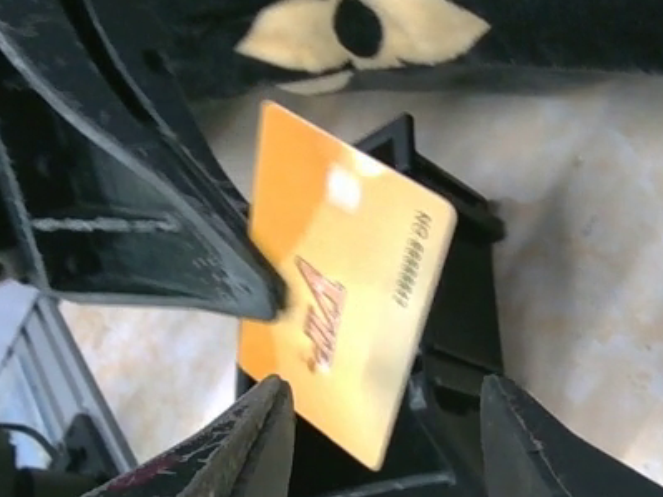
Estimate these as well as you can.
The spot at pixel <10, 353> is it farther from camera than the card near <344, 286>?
yes
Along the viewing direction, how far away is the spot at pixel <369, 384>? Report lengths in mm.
176 millimeters
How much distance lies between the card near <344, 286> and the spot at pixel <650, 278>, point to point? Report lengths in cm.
19.1 centimeters
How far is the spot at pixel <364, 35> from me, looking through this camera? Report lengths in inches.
13.9 inches
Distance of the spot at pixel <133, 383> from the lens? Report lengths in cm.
60.0 centimeters
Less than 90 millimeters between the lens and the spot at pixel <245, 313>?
no
